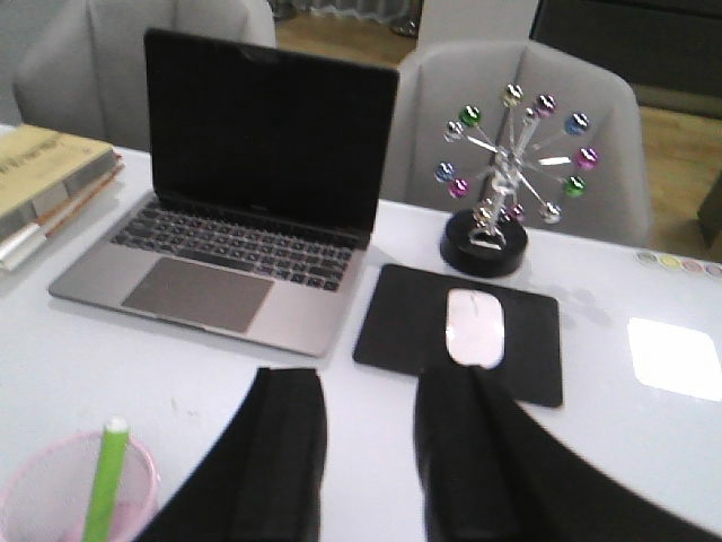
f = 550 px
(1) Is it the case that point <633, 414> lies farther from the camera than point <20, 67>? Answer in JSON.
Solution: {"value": false}
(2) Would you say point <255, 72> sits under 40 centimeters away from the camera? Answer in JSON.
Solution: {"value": false}
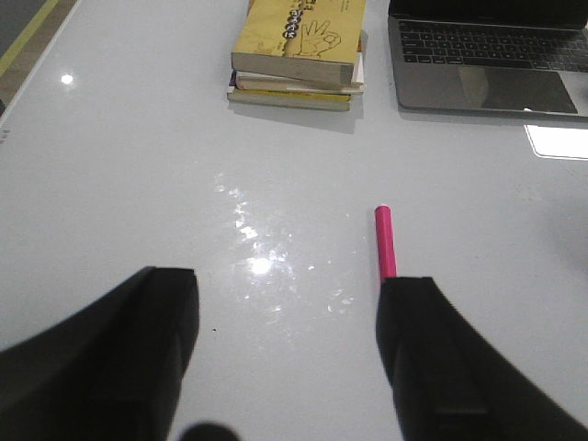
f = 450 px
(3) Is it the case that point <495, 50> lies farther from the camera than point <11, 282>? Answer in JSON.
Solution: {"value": true}
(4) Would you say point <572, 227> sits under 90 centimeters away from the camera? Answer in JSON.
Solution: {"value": true}
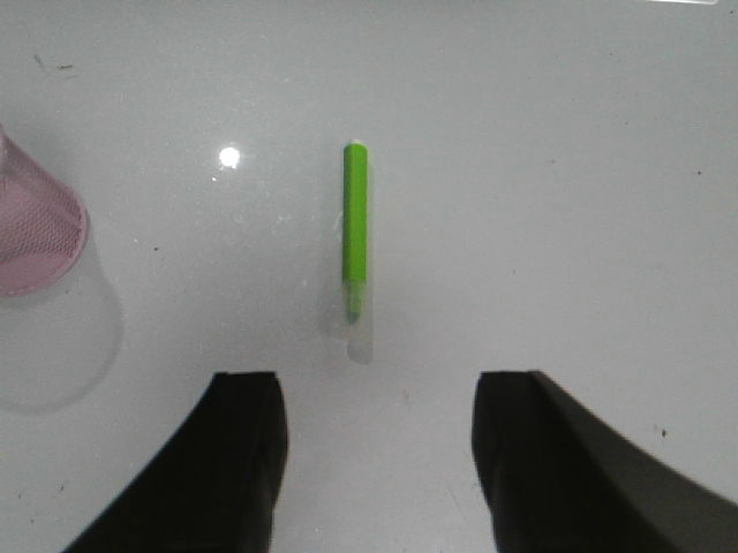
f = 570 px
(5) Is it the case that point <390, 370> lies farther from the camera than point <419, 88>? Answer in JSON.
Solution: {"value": false}
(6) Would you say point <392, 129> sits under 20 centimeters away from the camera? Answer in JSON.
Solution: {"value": false}
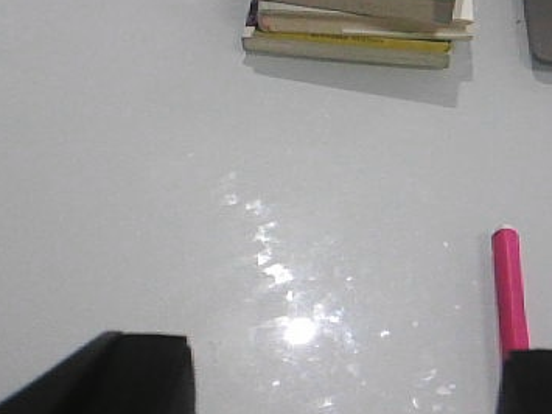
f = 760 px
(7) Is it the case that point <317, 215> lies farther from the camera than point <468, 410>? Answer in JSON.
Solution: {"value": true}
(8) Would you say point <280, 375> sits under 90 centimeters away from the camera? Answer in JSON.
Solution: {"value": true}
